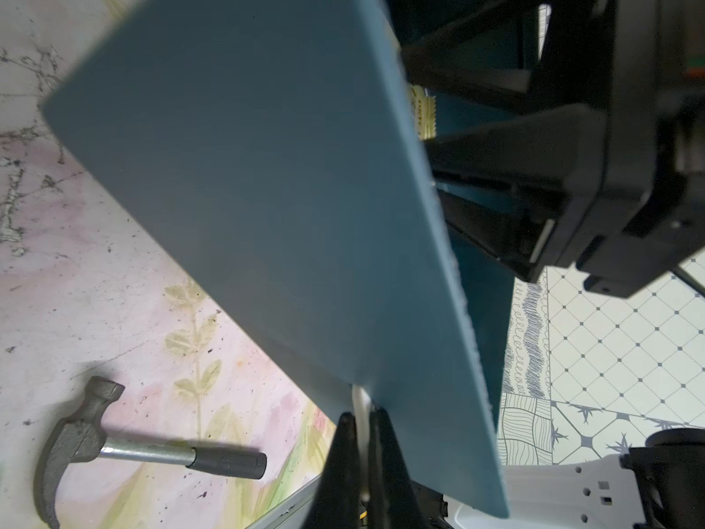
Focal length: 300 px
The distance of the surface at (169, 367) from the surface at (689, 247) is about 26.7 cm.
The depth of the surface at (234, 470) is 24.8 cm.
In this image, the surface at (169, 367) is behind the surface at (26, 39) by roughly 5.9 cm.
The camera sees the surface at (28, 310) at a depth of 16.0 cm.
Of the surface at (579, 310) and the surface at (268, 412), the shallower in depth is the surface at (268, 412).
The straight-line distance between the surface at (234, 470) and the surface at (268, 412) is 5.4 cm.
